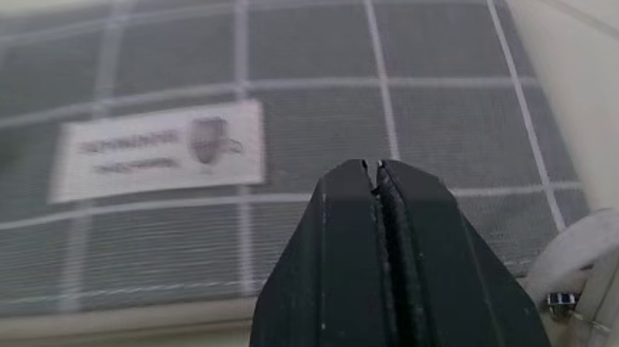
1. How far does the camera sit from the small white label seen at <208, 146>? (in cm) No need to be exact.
Roughly 17 cm from the viewpoint.
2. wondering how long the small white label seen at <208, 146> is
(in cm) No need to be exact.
Probably 6 cm.
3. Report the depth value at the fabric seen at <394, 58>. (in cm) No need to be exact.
Estimated at 17 cm.
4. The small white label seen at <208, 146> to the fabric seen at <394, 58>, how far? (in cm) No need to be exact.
Looks like 6 cm.
